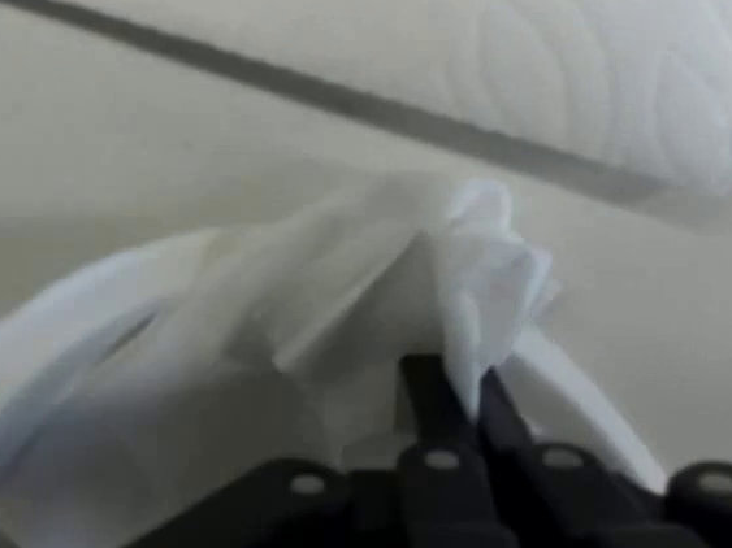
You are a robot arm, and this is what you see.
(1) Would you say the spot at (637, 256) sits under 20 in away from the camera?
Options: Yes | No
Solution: Yes
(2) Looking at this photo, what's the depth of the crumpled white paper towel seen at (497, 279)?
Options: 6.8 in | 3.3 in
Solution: 6.8 in
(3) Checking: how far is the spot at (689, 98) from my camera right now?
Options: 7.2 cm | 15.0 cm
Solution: 15.0 cm
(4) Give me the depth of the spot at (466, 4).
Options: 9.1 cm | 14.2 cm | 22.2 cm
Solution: 14.2 cm
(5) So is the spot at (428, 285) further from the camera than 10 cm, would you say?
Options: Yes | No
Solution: Yes
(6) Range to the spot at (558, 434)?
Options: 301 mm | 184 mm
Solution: 184 mm
